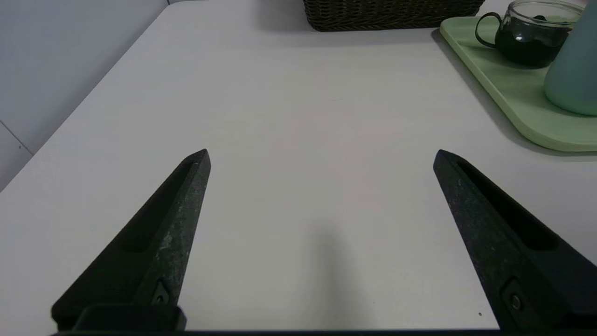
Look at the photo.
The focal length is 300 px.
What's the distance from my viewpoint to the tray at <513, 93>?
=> around 302 millimeters
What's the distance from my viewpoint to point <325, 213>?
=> around 217 millimeters
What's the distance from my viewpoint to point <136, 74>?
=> around 369 millimeters
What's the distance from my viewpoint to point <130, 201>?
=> around 234 millimeters
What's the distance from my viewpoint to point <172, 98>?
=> around 329 millimeters
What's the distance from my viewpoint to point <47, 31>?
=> around 304 millimeters
